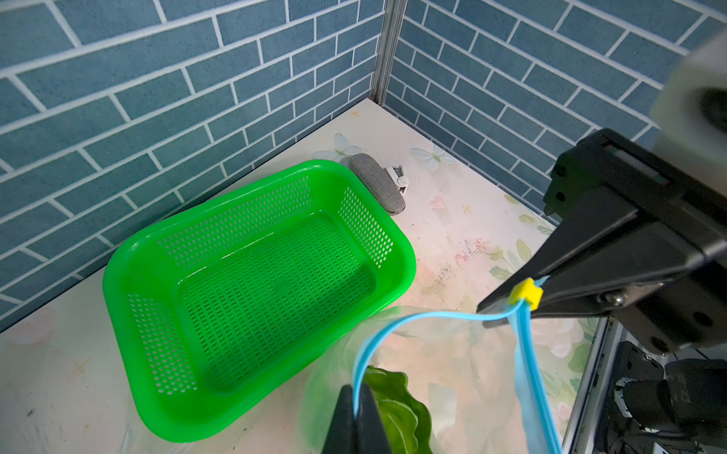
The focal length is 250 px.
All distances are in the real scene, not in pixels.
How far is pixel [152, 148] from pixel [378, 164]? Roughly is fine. It's about 39 cm.
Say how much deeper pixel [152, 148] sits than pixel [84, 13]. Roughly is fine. By about 12 cm.
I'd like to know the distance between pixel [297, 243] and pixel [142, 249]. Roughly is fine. Roughly 22 cm in a straight line.
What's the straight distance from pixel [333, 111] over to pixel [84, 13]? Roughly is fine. About 46 cm apart.
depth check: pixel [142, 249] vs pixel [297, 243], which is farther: The farther one is pixel [297, 243].
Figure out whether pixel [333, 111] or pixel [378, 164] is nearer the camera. Pixel [378, 164], it seems.
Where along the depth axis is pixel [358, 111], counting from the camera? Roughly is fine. It's 67 cm away.
